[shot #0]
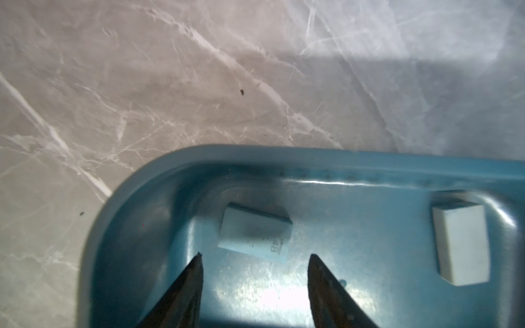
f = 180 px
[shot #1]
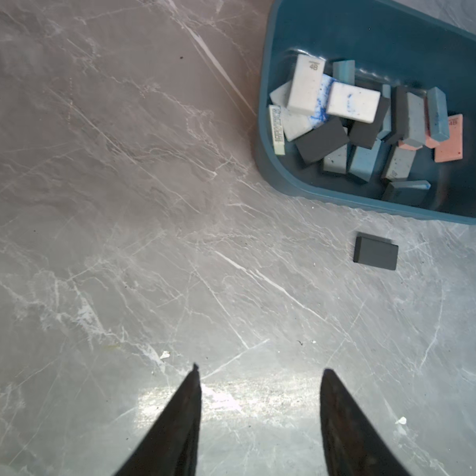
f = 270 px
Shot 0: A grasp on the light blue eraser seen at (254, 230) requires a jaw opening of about 2.6 cm.
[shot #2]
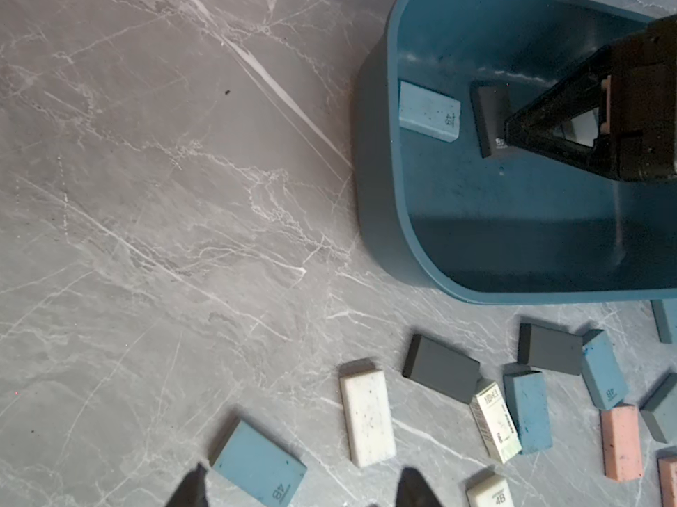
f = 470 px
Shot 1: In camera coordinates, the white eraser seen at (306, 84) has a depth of 23.3 cm.
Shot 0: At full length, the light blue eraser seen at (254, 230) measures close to 4.3 cm.
